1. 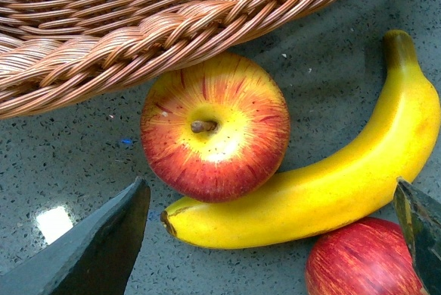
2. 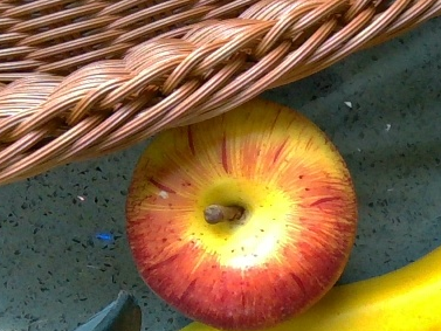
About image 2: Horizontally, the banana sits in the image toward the right.
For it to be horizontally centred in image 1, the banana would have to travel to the left.
